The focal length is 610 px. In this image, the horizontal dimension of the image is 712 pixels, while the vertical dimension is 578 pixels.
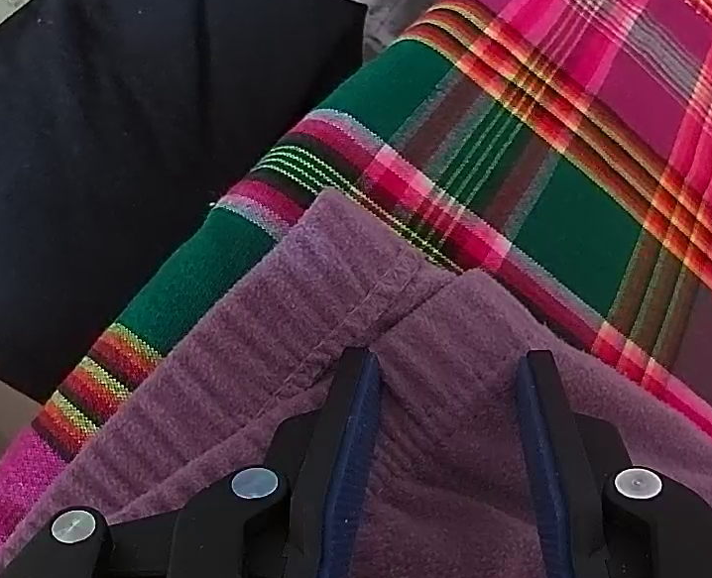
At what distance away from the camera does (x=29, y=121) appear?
0.717 ft

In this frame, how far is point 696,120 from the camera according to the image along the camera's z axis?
0.654ft

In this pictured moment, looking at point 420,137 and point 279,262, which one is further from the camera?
point 420,137

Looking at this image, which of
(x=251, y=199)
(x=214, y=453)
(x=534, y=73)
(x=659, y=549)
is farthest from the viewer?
(x=534, y=73)

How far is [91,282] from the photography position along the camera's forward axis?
221mm

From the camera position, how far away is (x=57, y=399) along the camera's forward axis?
121 mm

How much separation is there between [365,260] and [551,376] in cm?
4.5

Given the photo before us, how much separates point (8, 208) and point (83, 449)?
14.6cm

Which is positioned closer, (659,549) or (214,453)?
(659,549)

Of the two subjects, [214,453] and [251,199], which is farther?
[251,199]

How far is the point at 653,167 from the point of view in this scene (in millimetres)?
185

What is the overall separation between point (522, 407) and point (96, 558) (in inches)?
2.99

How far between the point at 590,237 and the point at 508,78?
55 millimetres

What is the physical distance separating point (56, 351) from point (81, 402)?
0.114 m

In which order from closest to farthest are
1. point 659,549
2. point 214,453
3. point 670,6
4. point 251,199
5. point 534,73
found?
point 659,549 → point 214,453 → point 251,199 → point 534,73 → point 670,6

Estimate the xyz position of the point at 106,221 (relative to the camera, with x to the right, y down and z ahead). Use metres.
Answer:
(-0.098, -0.024, 0.225)

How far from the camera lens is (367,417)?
0.106m

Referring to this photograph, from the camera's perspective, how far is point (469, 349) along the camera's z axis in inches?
4.95

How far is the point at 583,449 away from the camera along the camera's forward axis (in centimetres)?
8.5

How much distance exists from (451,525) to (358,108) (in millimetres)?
106

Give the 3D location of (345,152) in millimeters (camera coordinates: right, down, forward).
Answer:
(-3, -34, 153)

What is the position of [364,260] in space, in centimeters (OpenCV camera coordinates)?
(0.2, -0.6, 12.7)

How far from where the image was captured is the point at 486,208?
16.1cm
